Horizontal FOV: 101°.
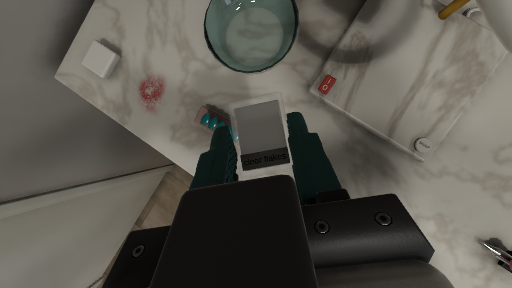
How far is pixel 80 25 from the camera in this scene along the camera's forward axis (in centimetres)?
41.8

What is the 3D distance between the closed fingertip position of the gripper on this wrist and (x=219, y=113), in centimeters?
21.4

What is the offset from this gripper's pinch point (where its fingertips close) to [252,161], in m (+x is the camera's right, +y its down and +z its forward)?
(-0.006, 0.020, 0.002)

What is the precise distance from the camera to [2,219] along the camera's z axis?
51.9cm

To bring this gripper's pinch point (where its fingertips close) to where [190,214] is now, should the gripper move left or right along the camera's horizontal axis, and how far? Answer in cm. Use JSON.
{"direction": "left", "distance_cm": 1.9}

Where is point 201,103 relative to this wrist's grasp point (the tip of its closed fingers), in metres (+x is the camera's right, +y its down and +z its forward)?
(-0.095, -0.062, 0.203)

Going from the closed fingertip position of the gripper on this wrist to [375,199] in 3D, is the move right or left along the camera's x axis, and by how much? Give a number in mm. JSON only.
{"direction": "right", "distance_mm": 35}

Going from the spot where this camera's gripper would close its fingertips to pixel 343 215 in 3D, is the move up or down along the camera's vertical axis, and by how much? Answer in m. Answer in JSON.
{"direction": "down", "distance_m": 0.029}

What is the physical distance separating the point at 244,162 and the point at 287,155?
32 millimetres

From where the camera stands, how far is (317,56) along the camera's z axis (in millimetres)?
335

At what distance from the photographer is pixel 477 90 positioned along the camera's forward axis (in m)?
0.296

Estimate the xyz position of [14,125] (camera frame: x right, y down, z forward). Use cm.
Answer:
(-47.3, -3.6, 41.9)

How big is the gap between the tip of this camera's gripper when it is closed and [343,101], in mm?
212

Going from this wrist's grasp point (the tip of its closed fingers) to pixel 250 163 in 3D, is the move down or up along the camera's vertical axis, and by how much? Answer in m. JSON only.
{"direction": "down", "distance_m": 0.021}

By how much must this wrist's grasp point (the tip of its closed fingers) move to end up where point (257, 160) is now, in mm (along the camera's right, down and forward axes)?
(-2, 19, 1)

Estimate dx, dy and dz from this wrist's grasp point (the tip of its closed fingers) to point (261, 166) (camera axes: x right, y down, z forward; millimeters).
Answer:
(1, 23, 1)

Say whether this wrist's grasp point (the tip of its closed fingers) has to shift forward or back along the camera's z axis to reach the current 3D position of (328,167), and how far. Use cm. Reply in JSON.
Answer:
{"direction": "back", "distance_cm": 6.1}

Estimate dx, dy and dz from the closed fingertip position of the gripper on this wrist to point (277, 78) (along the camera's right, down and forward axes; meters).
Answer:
(0.031, -0.099, 0.186)
